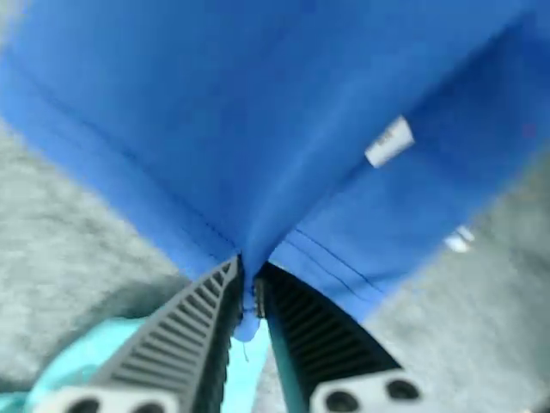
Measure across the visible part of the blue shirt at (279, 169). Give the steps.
Actual size ≈ 17.2 cm
Edges: (65, 169), (518, 169)
Size in pixels = 518 − 65 = 453 px
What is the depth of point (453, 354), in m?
0.17
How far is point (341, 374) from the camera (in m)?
0.08
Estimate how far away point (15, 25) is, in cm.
13.9
